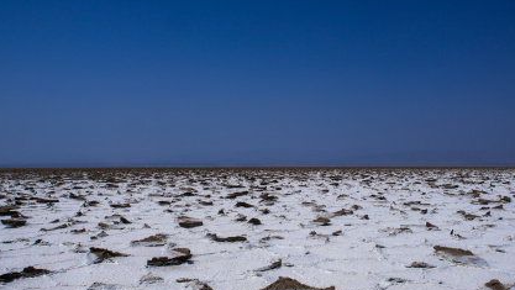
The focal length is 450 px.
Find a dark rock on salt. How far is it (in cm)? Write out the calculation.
Position in the image: (293, 286)
Edges: (261, 289), (335, 289)
Span in the image = 335 − 261 = 74 px
Physical span ≈ 38.3 cm
Distance from the camera = focal length × physical span / span in the image = 450 × 38.3 / 74 = 232.9 cm
